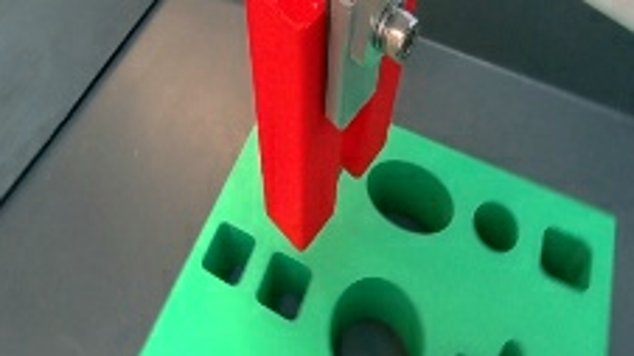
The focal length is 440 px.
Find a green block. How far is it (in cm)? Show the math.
Location: (489, 281)
Opposite edges: (158, 322), (607, 322)
Span in the image = 607 - 158 = 449 px
Real span: about 25.0 cm
Depth = focal length * real span / span in the image = 440 * 25.0 / 449 = 24.5 cm
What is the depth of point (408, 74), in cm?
39.0
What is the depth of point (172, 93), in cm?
40.2
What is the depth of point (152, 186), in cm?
36.0
